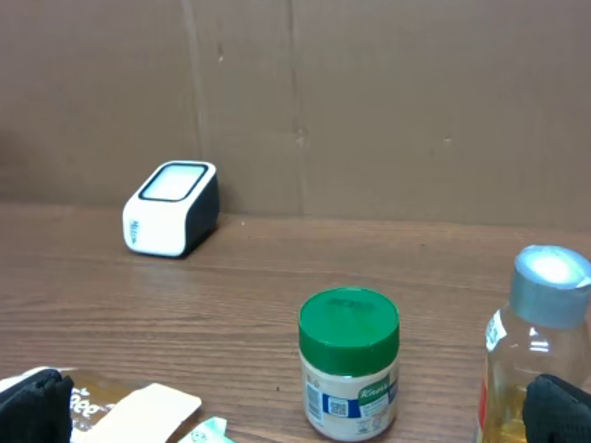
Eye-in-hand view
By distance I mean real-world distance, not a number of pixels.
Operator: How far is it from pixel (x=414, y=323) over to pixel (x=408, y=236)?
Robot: 7.1 inches or so.
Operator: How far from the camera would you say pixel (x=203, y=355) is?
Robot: Pixel (x=203, y=355) sits about 15.6 inches away.
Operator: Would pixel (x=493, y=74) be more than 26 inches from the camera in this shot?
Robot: No
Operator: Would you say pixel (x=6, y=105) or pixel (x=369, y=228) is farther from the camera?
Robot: The more distant is pixel (x=6, y=105).
